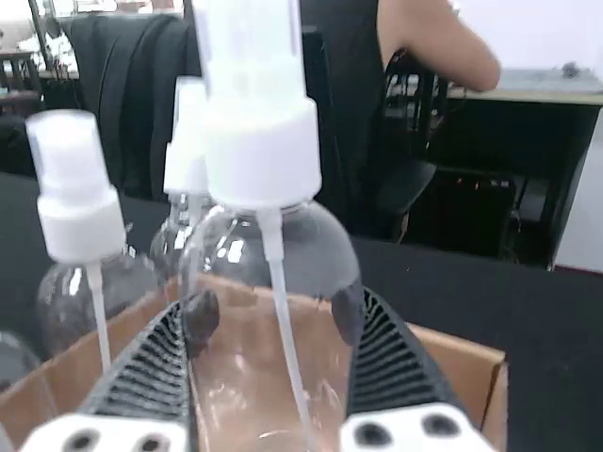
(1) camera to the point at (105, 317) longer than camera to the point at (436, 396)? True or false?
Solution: True
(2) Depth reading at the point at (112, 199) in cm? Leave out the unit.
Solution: 13.2
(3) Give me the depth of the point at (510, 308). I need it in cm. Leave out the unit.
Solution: 30.5
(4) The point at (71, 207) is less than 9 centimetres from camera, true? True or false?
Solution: False
